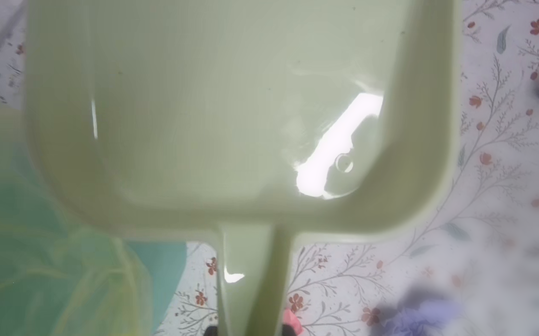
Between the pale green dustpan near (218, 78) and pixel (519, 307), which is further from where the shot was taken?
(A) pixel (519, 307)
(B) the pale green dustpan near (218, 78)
A
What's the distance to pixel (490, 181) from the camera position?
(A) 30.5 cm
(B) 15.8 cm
A
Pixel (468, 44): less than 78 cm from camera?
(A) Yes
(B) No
A
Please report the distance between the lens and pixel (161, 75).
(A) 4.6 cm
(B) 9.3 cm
B
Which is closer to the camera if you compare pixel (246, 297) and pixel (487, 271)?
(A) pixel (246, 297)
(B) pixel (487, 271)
A
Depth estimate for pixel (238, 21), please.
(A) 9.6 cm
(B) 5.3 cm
A
